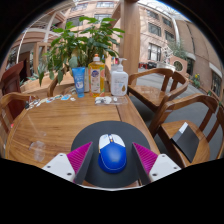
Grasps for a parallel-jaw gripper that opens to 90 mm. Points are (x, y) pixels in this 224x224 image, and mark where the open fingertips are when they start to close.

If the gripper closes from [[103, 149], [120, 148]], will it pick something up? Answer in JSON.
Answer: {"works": false, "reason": "too_narrow"}

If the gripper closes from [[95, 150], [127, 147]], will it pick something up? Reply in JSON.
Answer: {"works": true}

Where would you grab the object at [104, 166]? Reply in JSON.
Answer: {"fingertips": [[93, 153], [128, 150]]}

